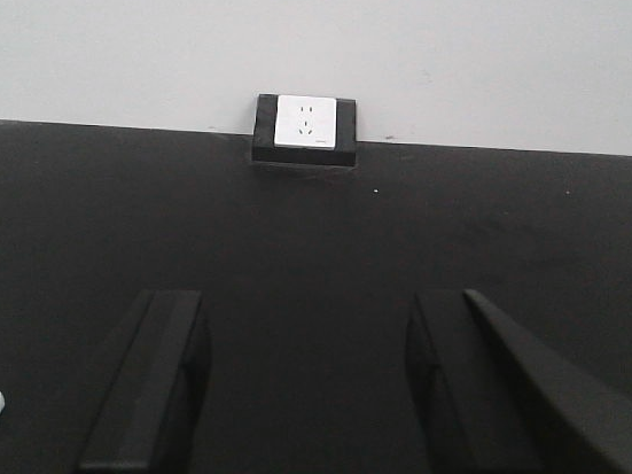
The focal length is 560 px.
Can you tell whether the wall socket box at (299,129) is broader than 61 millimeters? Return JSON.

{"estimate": true}

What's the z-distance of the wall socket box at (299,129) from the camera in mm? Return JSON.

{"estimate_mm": 802}

